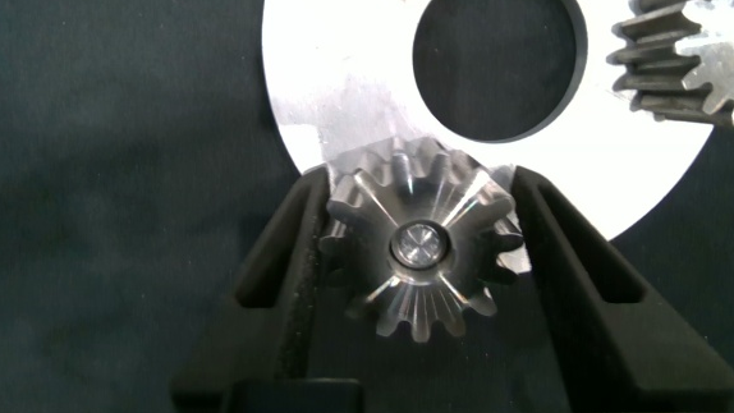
Please determine how far apart the surface at (118,171) and the surface at (463,186) are. In cm, please.
11.5 centimetres
how far between the surface at (298,354) and the surface at (324,105)
In cm, please.
7.1 centimetres
Straight-line distance, the surface at (82,363) to the surface at (480,9)? In cm, please.
19.0 centimetres
